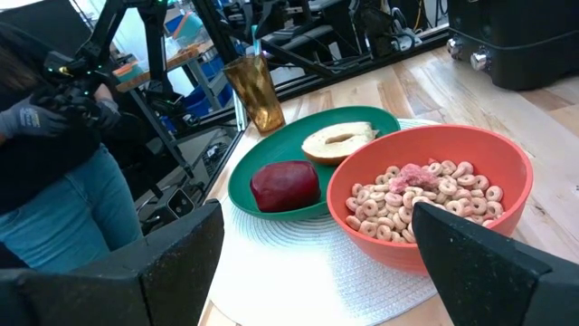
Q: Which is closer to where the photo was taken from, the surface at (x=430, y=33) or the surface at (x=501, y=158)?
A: surface at (x=501, y=158)
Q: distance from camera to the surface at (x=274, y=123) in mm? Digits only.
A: 624
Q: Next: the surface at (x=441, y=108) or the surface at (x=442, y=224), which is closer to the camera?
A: surface at (x=442, y=224)
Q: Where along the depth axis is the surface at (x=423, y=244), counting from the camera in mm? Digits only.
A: 98
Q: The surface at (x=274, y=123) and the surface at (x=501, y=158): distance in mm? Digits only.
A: 446
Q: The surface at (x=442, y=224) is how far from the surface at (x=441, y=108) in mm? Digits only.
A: 434
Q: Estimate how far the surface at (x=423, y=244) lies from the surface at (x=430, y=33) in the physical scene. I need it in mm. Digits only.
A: 785
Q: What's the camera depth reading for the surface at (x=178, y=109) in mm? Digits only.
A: 886
